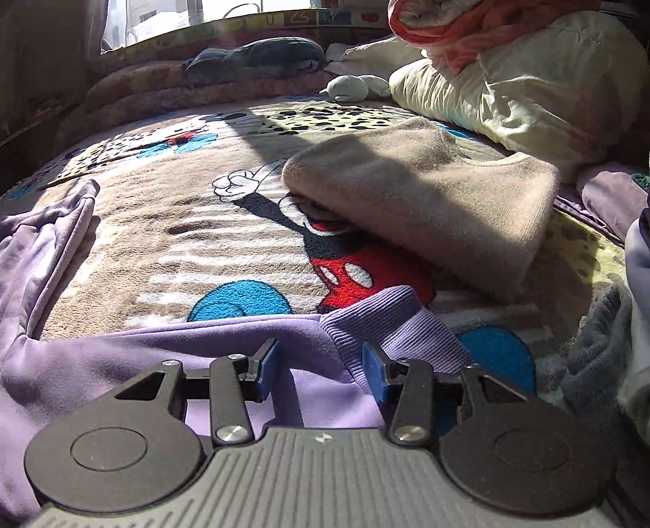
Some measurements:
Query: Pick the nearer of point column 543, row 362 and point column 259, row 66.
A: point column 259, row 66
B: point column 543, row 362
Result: B
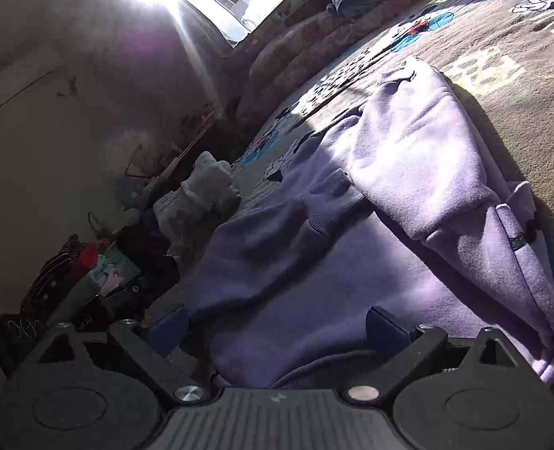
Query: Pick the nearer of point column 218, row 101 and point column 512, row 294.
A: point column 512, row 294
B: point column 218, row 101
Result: A
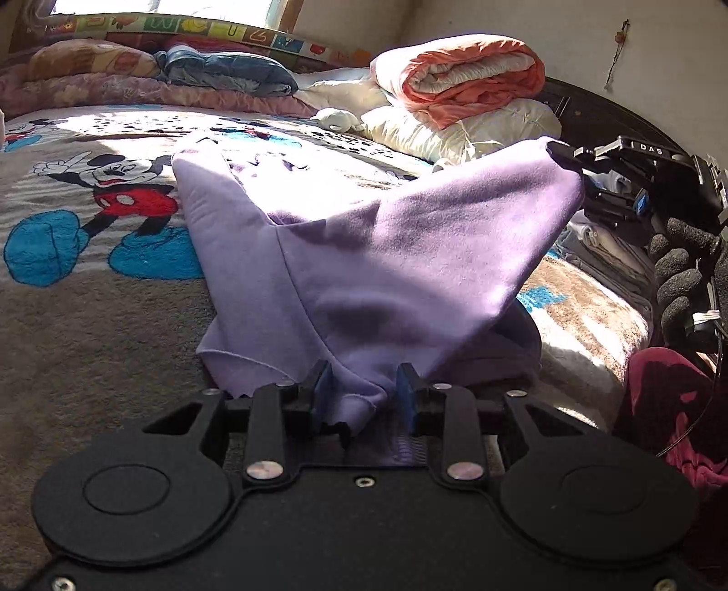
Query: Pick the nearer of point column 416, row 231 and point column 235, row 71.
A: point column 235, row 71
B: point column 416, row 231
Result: B
